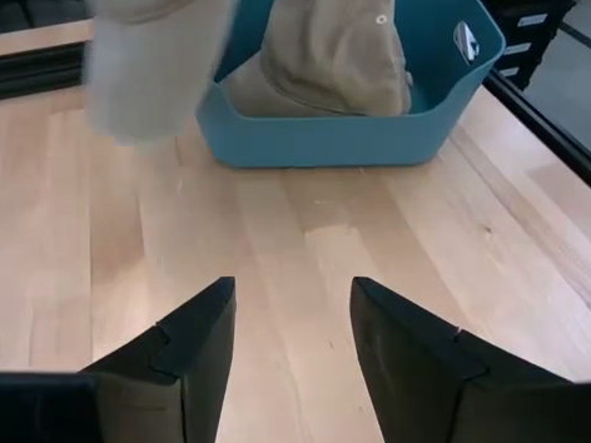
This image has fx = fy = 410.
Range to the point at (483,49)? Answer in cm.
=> 37.5 cm
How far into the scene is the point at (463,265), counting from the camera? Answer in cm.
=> 35.6 cm
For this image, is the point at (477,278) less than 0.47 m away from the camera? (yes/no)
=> yes
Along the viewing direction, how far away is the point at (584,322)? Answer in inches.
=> 12.9 in
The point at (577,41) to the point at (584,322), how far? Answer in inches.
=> 96.6 in
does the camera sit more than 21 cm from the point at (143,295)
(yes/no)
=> yes
